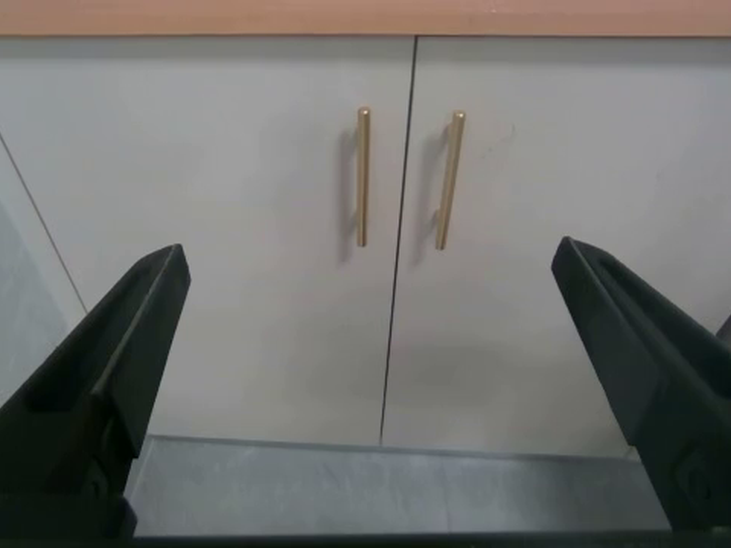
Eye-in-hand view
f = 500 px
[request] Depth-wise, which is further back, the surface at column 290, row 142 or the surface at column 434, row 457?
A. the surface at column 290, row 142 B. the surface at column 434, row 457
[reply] B.
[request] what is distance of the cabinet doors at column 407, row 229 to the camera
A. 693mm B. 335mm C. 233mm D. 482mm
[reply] D.
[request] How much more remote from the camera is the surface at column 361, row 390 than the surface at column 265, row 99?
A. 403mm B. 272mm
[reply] B.
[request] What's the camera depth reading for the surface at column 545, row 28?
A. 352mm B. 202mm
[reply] A.
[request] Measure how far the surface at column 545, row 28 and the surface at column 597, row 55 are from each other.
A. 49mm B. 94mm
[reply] A.
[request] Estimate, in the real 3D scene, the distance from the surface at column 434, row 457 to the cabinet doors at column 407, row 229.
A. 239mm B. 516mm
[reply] B.
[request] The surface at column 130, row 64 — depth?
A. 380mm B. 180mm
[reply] A.
